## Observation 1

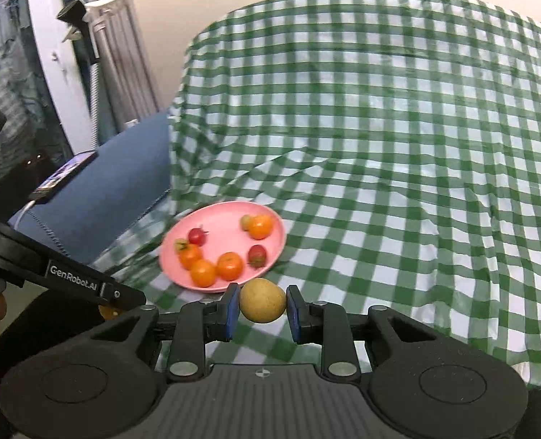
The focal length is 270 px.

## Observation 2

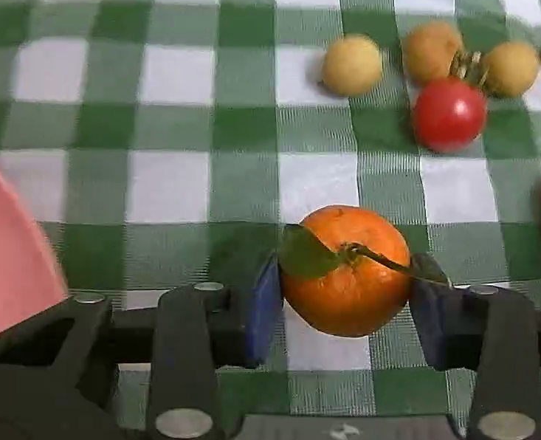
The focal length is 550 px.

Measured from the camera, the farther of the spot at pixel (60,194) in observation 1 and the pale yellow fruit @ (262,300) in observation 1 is the spot at pixel (60,194) in observation 1.
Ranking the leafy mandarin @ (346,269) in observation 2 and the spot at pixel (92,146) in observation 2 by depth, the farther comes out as the spot at pixel (92,146) in observation 2.
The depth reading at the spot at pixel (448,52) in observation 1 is 17.9 inches.
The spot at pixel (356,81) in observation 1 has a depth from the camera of 22.5 inches.
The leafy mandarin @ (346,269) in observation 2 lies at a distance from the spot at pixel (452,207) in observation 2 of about 4.3 inches.
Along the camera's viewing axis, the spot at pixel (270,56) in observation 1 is 24.5 inches out.
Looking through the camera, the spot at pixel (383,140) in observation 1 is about 22.1 inches away.
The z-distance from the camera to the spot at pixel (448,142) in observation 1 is 19.1 inches.
